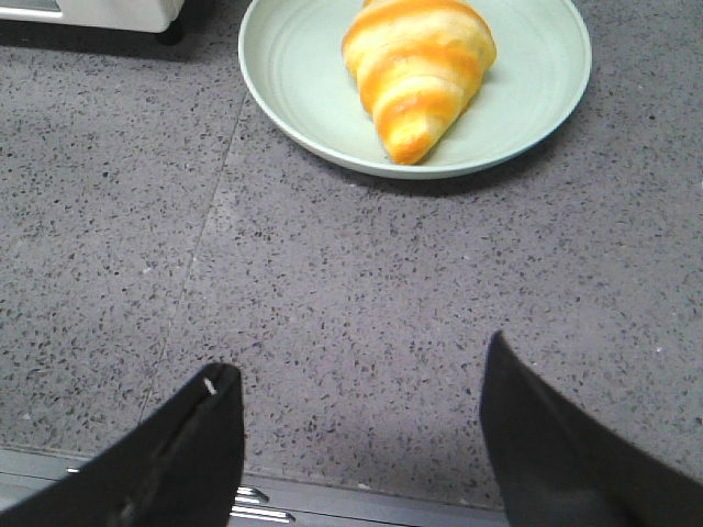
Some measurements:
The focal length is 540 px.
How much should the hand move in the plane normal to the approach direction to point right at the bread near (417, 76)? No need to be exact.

Right by 3 cm / up by 6 cm

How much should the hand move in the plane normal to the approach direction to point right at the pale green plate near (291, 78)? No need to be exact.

Left by 4 cm / up by 5 cm

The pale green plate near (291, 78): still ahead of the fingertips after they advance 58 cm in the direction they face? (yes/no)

No

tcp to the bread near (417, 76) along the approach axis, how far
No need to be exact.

19 cm

